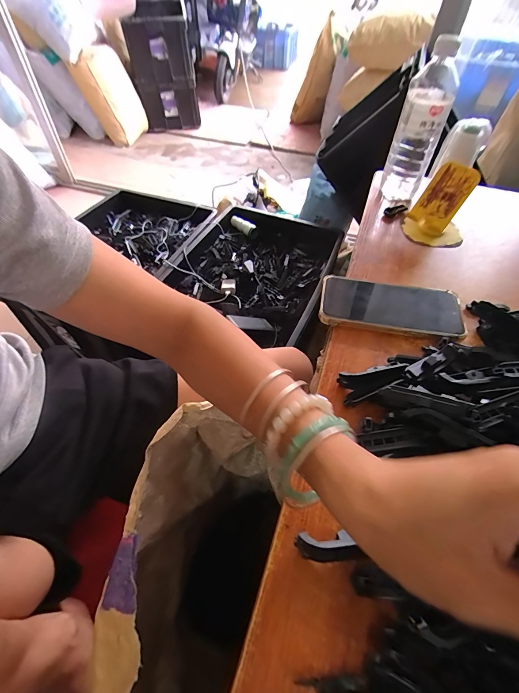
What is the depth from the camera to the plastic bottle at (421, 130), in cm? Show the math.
Opposite edges: (451, 35), (394, 205)
Real size parallel to the image plane: about 29.0 cm
Size in the image = sqrt((451 - 394)^2 + (205 - 35)^2) = 179 px
Focal length: about 320 px
Depth = focal length * real size / size in the image = 320 * 29.0 / 179 = 51.8 cm
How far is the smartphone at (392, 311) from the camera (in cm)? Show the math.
Opposite edges: (320, 298), (462, 315)
Real size parallel to the image plane: about 17.7 cm
Size in the image = sqrt((462 - 320)^2 + (315 - 298)^2) = 143 px
Depth = focal length * real size / size in the image = 320 * 17.7 / 143 = 39.6 cm
